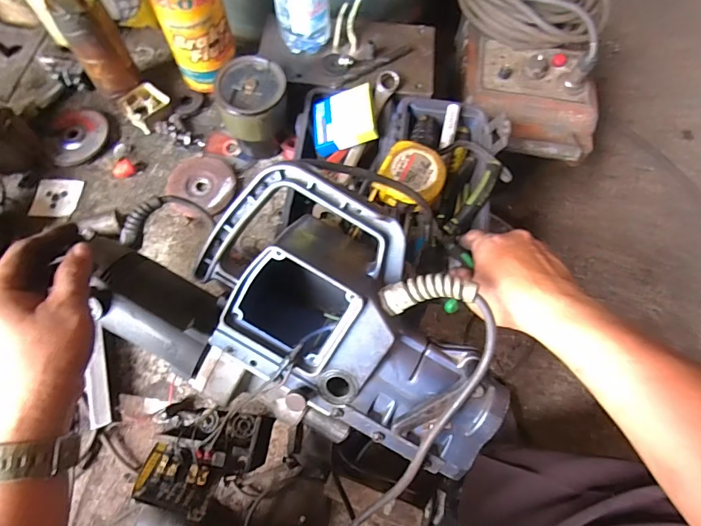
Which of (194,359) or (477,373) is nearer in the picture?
(477,373)

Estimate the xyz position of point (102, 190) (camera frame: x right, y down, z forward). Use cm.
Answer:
(-33.6, -9.8, 57.6)

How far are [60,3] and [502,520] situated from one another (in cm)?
76.6

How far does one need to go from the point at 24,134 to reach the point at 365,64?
454mm

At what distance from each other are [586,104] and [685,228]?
481 mm

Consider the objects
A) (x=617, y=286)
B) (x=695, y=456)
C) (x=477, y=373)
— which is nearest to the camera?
(x=695, y=456)

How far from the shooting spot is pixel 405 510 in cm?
65.6

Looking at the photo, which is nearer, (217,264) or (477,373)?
(477,373)

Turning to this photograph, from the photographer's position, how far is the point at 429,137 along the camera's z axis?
1.776ft

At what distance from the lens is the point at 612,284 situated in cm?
85.4

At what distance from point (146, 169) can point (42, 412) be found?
0.383m

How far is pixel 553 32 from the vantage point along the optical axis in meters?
0.626

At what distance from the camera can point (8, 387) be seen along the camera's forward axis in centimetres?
28.7

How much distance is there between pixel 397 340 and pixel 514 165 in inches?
25.35

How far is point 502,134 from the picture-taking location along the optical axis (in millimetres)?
515

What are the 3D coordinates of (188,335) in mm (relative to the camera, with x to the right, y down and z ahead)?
(-157, 70, 409)

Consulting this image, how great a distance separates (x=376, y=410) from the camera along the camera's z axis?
396 mm

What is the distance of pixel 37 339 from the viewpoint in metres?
0.292

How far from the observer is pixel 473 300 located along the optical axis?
1.111 ft

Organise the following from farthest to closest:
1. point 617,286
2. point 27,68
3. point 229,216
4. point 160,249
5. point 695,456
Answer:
point 617,286 > point 27,68 > point 160,249 > point 229,216 > point 695,456

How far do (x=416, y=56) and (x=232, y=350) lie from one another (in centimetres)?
45.0

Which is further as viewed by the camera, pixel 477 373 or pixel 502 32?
pixel 502 32

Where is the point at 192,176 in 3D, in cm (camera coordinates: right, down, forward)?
(-21.4, -11.7, 57.5)
